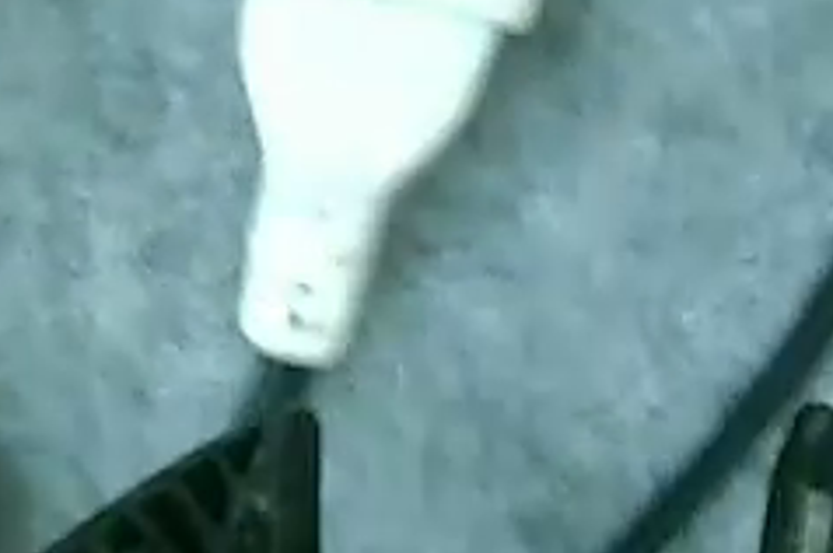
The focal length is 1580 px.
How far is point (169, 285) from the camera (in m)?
0.151
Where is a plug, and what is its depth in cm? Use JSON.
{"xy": [383, 1], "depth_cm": 12.6}
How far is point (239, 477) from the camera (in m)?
0.115
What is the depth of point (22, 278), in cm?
14.9
